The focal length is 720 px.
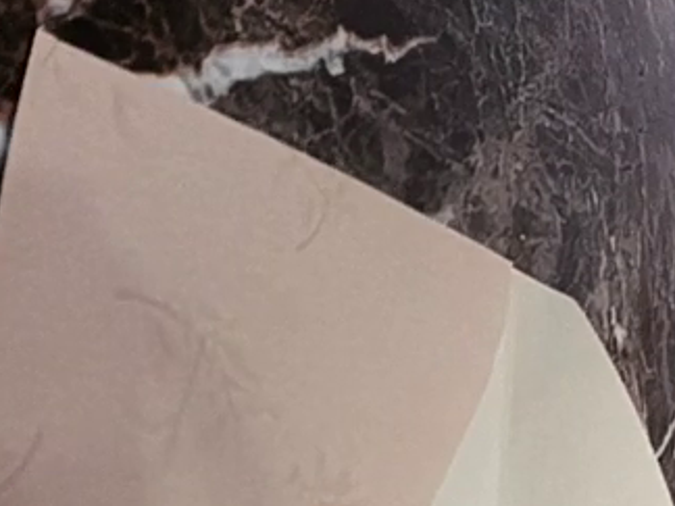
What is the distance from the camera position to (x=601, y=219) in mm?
218

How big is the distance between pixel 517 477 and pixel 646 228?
6.39 inches

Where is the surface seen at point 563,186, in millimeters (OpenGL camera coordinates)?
(62, 19, -190)

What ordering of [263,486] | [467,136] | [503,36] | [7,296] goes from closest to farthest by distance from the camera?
[7,296]
[263,486]
[467,136]
[503,36]

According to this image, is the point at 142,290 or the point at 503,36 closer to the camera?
the point at 142,290

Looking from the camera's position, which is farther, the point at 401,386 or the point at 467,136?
the point at 467,136

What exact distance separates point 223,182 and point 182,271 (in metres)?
0.01

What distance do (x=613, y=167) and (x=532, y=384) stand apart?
0.11 metres

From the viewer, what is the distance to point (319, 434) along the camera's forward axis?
0.10 m

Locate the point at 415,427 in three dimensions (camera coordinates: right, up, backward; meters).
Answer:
(0.013, -0.029, -0.116)

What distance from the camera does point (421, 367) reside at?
0.12 meters

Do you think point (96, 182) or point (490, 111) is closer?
point (96, 182)

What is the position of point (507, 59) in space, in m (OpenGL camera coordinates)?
(0.041, 0.048, -0.167)

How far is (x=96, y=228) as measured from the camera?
0.07 meters

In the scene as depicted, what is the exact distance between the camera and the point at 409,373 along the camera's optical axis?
0.12 meters

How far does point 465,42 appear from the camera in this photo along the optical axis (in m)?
0.15

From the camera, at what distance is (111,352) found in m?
0.07

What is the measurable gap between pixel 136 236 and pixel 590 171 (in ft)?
0.56

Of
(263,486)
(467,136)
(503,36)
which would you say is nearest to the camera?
(263,486)

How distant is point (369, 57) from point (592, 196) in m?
0.12

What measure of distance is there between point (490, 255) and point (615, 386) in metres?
0.09

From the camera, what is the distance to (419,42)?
13.4 centimetres

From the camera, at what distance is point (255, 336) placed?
89 millimetres
